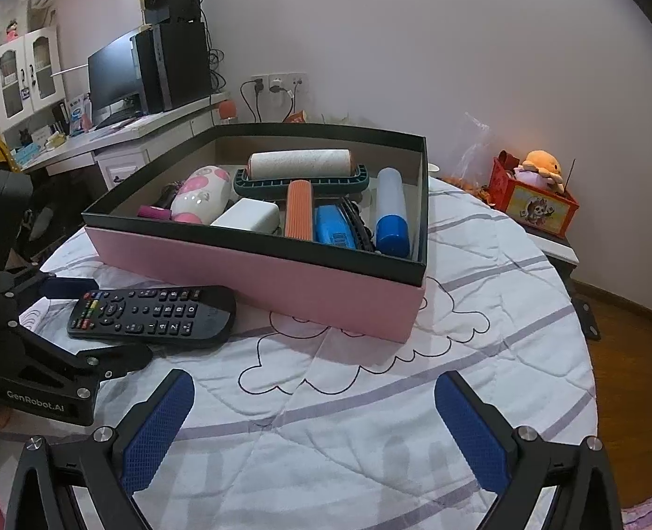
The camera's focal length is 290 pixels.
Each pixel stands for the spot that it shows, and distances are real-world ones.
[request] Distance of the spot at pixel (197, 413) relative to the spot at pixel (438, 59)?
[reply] 113.2 cm.
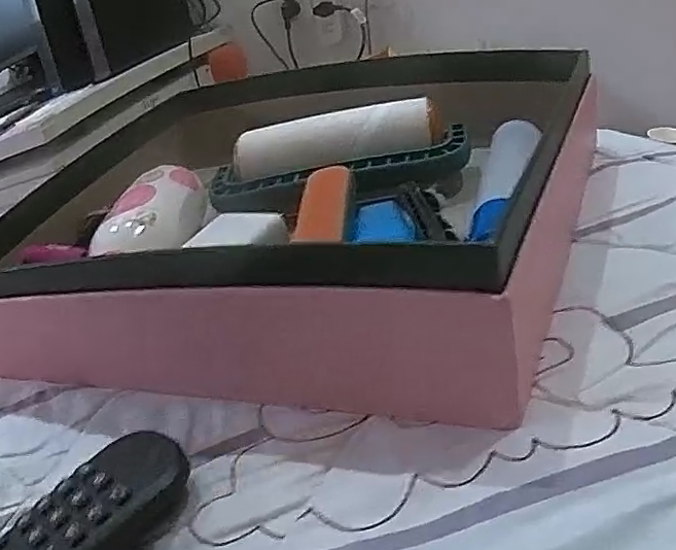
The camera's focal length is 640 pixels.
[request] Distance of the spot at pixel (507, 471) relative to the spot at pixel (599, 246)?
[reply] 12.2 cm.
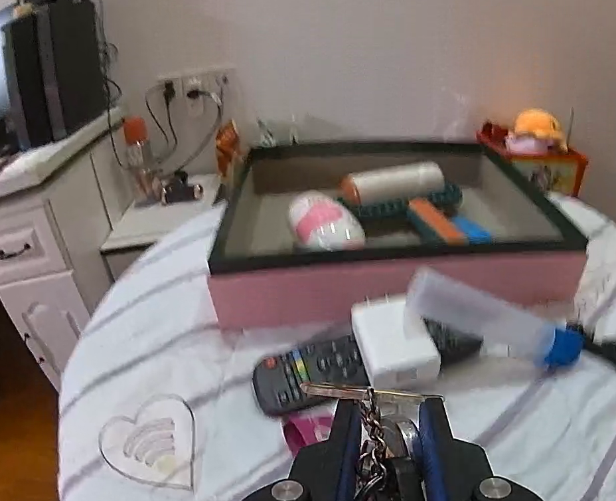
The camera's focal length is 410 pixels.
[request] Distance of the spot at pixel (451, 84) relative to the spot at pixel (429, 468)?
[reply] 126.6 cm.
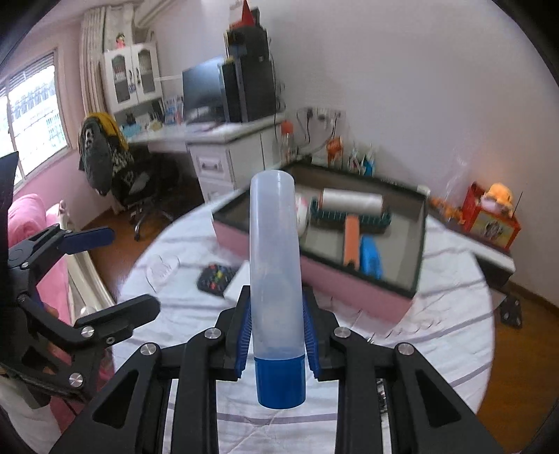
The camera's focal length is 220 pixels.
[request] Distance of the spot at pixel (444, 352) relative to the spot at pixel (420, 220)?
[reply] 20.3 cm.
